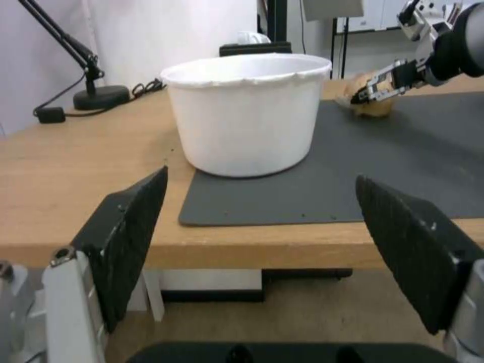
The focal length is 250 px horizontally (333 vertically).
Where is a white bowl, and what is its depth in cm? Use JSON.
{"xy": [247, 111], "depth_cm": 25.8}
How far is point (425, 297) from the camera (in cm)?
8.1
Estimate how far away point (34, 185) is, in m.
0.328
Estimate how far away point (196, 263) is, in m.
0.236
